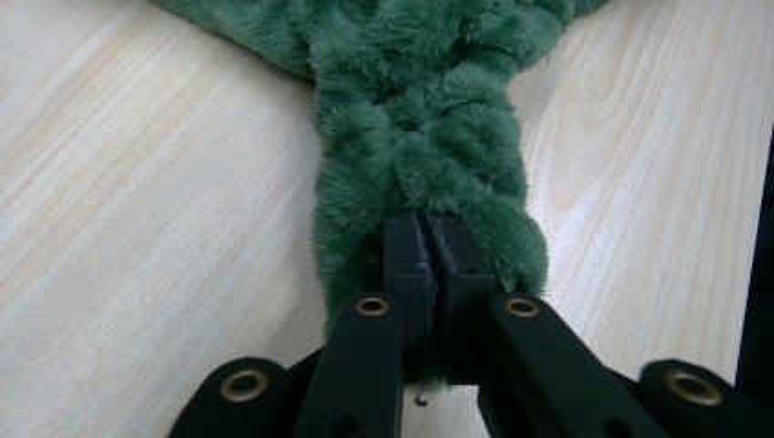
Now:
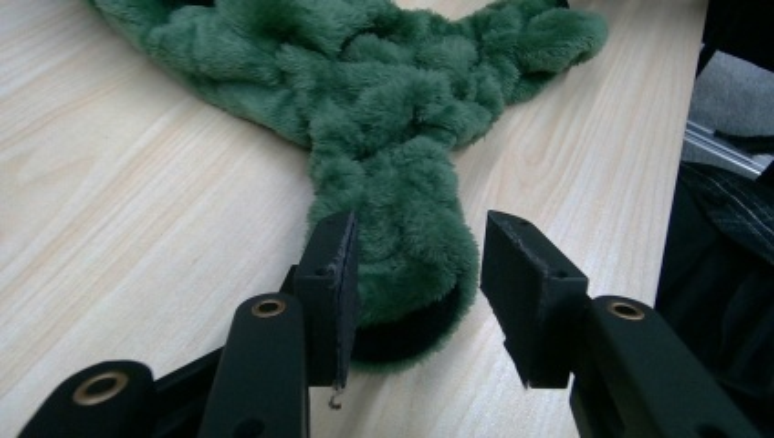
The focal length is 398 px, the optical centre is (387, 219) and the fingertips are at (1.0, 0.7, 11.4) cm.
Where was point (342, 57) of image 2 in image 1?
out of view
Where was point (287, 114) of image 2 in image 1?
[277, 31]
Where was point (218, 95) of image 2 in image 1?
[180, 1]
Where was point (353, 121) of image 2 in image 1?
[372, 44]
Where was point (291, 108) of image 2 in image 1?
[282, 22]
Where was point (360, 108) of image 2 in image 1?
[382, 24]
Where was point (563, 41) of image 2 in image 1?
out of view
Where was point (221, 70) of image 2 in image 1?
out of view
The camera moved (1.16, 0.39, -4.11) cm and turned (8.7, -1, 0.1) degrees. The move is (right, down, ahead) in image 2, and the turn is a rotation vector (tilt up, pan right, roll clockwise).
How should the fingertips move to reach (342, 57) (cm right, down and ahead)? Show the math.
Same point in image 1: out of view, so can't triangulate
Depth ≈ 18.6 cm
Right of the camera = (x − centre x) × depth ÷ focal length = (342 − 387) × 18.6 ÷ 398 = -2.1 cm
Down from the camera = (y − centre y) × depth ÷ focal length = (57 − 219) × 18.6 ÷ 398 = -7.6 cm
Offset = (right, down, depth) − fingertips = (-2.1, -7.6, 18.6) − (1.0, 0.7, 11.4) = (-3.1, -8.3, 7.2) cm
Would closing now pinch that exact spot? no
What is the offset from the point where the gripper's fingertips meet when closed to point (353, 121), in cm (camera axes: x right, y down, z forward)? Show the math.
Same point in image 1: (372, 44)
Lens distortion: small
Corrected for the turn = (372, 44) rotated by (-8.7, 1, -0.1) degrees = (379, 112)
Parallax in x = 379 − 353 = 26 px
Pixels from centre = 379 − 387 = -8 px
Depth = (focal length × move right − pixels from centre × move ahead) ÷ parallax = (398 × 1.16 − (-8) × (-4.11)) ÷ 26 = (461.68 − 32.88) ÷ 26 = 428.8 ÷ 26 = 16.5 cm
Right of the camera = (x − centre x) × depth ÷ focal length = (353 − 387) × 16.5 ÷ 398 = -1.4 cm
Down from the camera = (y − centre y) × depth ÷ focal length = (121 − 219) × 16.5 ÷ 398 = -4.1 cm
Offset = (right, down, depth) − fingertips = (-1.4, -4.1, 16.5) − (1.0, 0.7, 11.4) = (-2.4, -4.8, 5.1) cm
Would closing now pinch that exact spot? no
